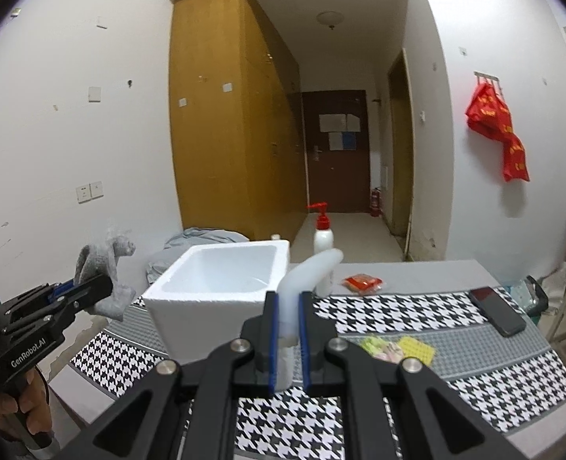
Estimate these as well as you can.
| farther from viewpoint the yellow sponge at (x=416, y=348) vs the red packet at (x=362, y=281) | The red packet |
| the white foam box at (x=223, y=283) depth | 412 millimetres |
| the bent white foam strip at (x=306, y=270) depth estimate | 140 millimetres |
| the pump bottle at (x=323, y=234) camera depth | 479 millimetres |
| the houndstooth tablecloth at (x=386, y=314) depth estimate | 425 millimetres |
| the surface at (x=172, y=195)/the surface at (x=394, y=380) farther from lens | The surface at (x=172, y=195) |
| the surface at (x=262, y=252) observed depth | 394 millimetres |
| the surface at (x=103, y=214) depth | 1044 millimetres |
